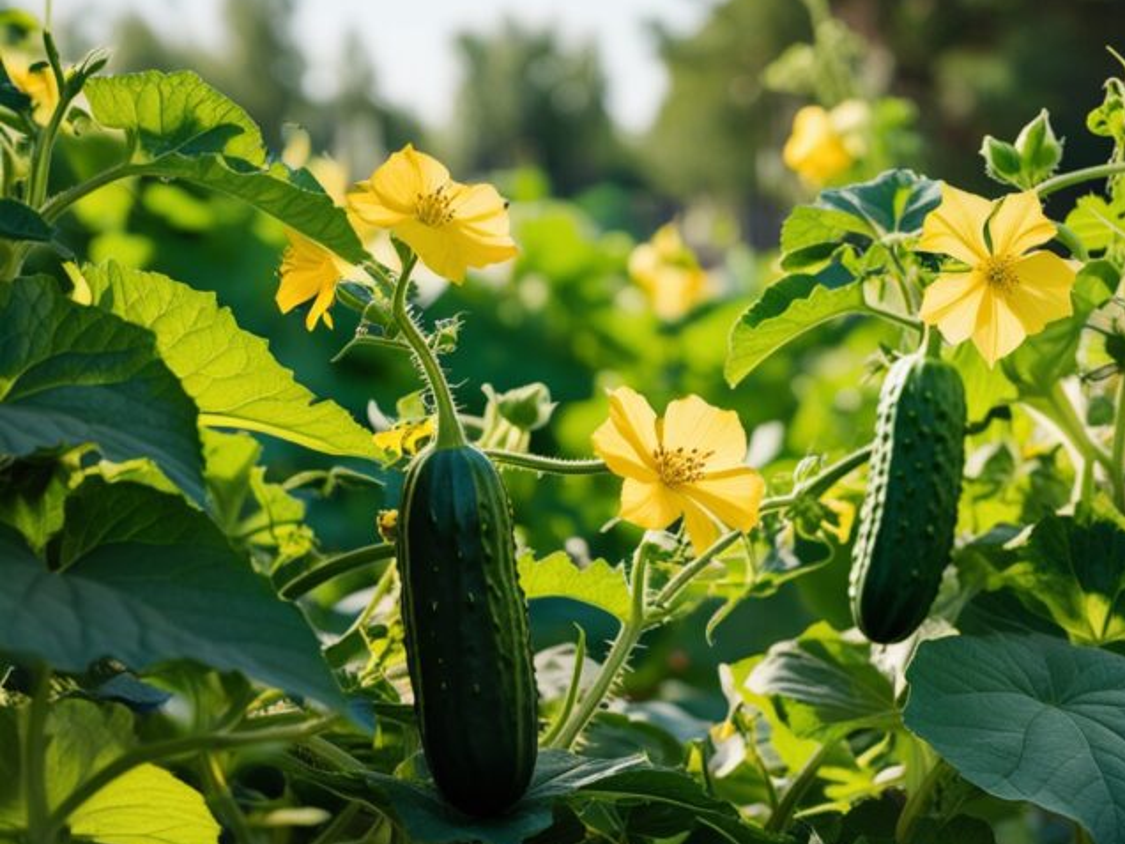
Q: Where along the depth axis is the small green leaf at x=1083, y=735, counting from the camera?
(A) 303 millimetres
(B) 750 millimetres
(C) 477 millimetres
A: B
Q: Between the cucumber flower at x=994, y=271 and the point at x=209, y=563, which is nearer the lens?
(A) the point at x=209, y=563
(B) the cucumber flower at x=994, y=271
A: A
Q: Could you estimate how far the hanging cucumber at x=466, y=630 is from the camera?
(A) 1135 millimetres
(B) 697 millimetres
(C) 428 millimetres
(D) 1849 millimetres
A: B
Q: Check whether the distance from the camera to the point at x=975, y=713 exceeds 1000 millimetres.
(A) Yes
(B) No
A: B
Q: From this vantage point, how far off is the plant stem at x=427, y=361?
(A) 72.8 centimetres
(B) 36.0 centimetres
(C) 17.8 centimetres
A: A
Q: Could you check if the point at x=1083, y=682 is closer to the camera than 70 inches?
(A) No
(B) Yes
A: B
